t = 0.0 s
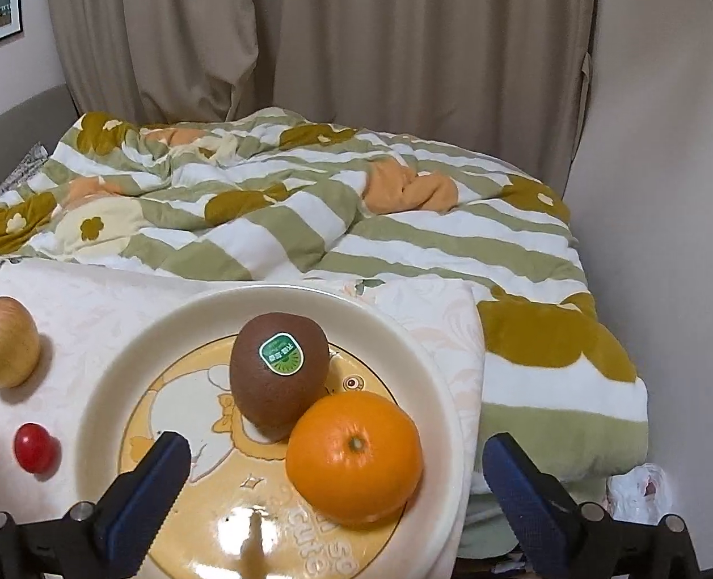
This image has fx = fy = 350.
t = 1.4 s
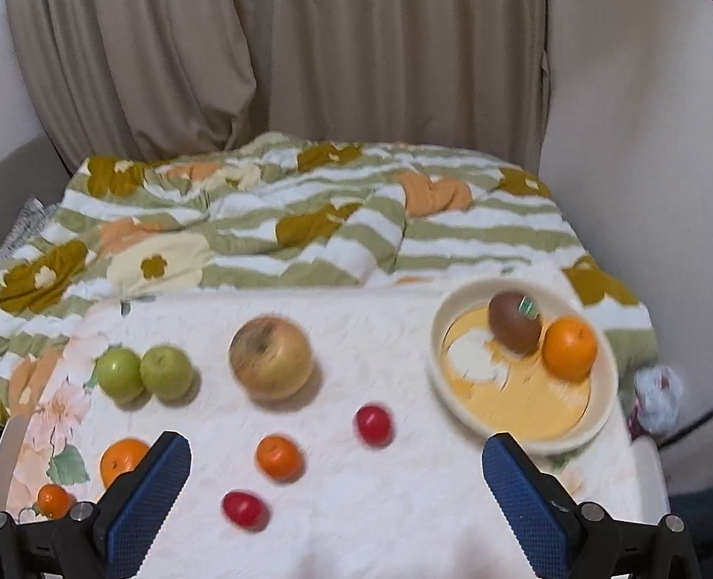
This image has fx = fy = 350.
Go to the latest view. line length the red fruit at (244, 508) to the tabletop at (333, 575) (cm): 8.2
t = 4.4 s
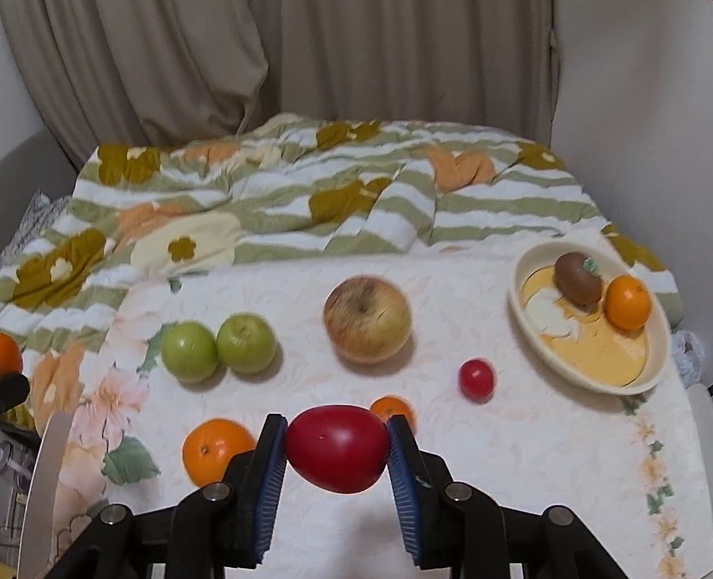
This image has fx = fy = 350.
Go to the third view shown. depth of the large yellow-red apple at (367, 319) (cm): 26.4
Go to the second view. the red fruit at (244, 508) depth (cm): 20.1
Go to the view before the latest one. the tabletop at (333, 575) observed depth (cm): 18.3
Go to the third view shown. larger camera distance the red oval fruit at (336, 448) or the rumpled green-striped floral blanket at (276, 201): rumpled green-striped floral blanket
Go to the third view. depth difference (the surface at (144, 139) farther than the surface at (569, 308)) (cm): 86.5
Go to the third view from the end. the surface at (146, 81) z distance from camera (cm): 103.0
